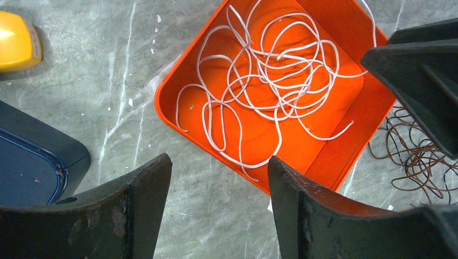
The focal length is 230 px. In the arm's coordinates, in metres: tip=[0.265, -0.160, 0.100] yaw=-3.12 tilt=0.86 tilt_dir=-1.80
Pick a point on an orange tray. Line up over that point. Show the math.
Orange tray: at (359, 102)
Where the gripper would land: (207, 150)
Offset right in the image ≈ 0.185 m
Offset up in the image ≈ 0.045 m
Image right, in the arm's axes = (cos(yaw), sin(yaw)) = (cos(-3.12), sin(-3.12)) = (-1.000, -0.022)
Image up, in the arm's axes = (-sin(yaw), cos(yaw)) = (0.022, -1.000)
Move = offset right × image right + offset up × image up = 0.185 × (-1.000, -0.022) + 0.045 × (0.022, -1.000) = (-0.184, -0.049) m
New position = tip + move = (0.265, -0.160) + (-0.184, -0.049) = (0.081, -0.209) m
Length of the move = √((-0.184)² + (-0.049)²) = 0.190 m
Lined up already (within 0.02 m)? 0.190 ≥ 0.02, so no
